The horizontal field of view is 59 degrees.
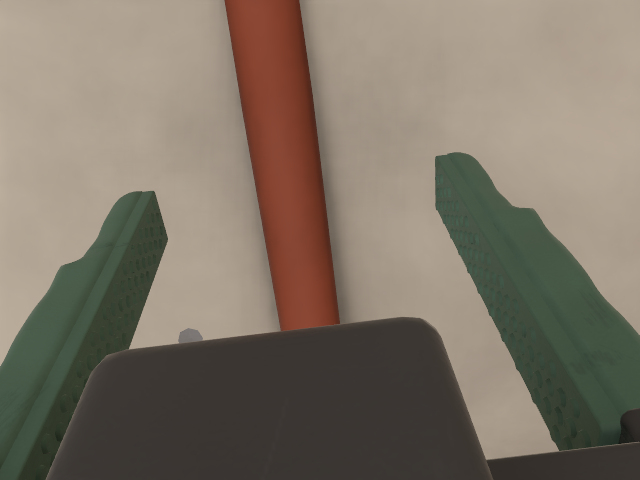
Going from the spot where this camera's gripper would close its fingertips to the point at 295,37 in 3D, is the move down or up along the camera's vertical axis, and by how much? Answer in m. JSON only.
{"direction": "up", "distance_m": 0.049}

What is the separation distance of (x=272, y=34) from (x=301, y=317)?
0.329 feet

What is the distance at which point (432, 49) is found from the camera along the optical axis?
0.183m

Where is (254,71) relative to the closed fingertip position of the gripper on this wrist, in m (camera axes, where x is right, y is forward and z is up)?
(-0.014, 0.006, 0.039)

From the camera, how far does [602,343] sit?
3.52 inches

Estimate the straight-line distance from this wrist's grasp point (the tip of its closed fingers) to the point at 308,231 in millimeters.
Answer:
32

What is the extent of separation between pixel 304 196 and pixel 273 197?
10mm

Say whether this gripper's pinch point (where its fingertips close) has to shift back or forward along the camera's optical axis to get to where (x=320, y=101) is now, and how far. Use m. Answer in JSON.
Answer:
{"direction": "forward", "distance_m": 0.021}

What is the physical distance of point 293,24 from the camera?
0.562ft

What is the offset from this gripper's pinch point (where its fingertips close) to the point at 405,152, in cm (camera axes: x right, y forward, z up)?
(3.6, 3.2, 1.8)

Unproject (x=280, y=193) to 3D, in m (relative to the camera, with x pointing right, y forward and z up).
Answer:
(-0.013, 0.191, 0.016)

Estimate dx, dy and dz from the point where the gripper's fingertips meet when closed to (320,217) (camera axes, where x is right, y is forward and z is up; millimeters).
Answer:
(7, 32, -4)

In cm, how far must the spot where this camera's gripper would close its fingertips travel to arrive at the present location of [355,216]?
4.8

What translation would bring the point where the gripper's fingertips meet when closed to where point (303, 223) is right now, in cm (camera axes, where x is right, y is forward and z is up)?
(0.1, 2.8, -0.7)

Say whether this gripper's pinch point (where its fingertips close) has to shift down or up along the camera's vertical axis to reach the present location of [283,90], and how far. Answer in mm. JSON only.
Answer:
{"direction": "up", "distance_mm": 34}

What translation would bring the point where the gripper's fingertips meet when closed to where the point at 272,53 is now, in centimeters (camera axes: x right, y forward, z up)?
(-0.8, 0.3, 4.4)

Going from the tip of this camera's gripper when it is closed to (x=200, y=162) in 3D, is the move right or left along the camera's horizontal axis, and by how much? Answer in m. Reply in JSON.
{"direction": "left", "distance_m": 0.035}

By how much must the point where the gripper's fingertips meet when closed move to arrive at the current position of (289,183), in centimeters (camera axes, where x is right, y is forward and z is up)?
(-0.4, 2.1, 0.7)

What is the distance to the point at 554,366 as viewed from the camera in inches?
3.58

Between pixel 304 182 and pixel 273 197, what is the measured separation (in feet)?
0.038
